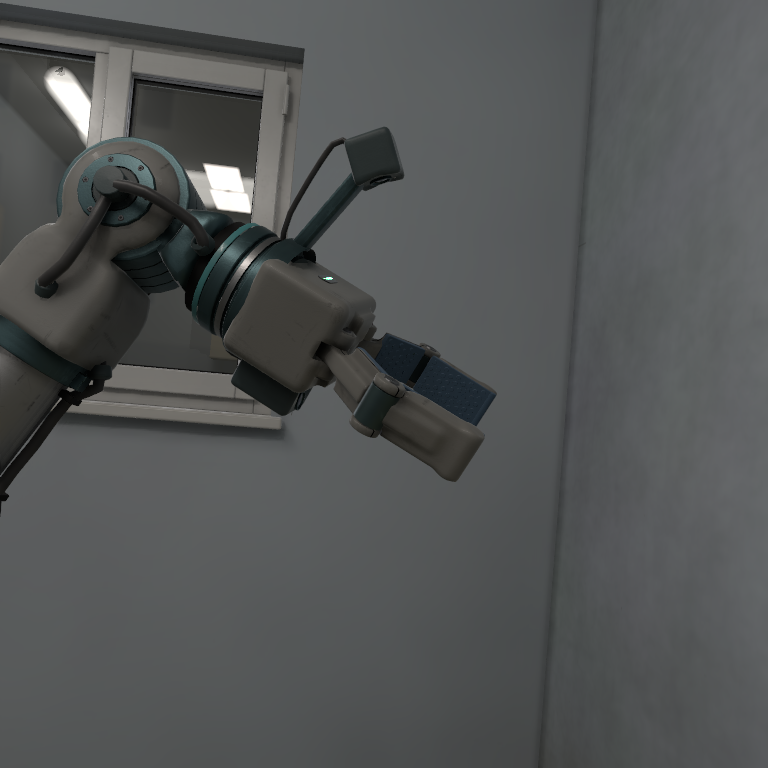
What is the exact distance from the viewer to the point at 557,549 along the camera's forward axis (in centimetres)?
189.5

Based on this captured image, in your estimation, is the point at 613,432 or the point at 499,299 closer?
the point at 613,432

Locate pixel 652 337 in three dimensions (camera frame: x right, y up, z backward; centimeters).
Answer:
(56.8, 9.8, -149.2)

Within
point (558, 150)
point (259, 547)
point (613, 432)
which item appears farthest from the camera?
point (558, 150)

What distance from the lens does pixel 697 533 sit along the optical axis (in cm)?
126.8

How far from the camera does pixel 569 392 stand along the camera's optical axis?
191.1 centimetres

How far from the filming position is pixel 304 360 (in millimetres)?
342

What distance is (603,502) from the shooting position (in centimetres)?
165.0

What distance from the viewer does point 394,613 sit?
1851 mm

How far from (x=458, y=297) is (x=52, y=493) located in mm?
1148

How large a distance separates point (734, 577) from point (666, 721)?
351 mm

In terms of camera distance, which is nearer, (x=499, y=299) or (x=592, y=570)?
(x=592, y=570)

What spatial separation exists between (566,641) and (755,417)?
35.05 inches

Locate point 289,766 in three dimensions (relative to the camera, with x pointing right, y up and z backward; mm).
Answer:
(-242, -980, -1807)

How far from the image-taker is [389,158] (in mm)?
346

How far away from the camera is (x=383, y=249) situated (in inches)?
73.60

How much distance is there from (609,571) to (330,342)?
1.428m

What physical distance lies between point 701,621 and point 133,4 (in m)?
1.913

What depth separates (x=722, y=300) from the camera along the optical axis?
1257 millimetres

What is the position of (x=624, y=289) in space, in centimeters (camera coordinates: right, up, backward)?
(56.0, 22.0, -164.1)

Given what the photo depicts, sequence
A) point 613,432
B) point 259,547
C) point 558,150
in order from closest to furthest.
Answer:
1. point 613,432
2. point 259,547
3. point 558,150

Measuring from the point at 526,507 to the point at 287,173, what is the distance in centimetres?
111.6
